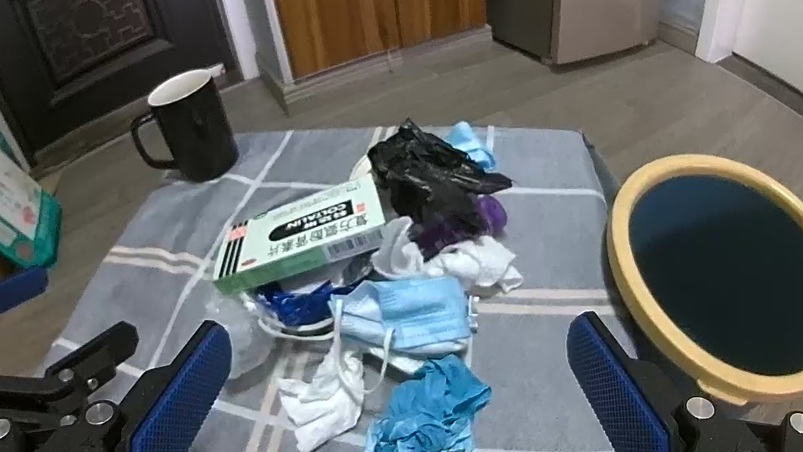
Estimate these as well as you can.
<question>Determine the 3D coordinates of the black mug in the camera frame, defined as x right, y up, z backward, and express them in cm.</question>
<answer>(-22.8, 10.6, -39.8)</answer>
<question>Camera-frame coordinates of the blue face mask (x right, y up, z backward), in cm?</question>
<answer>(1.5, -6.7, -25.7)</answer>
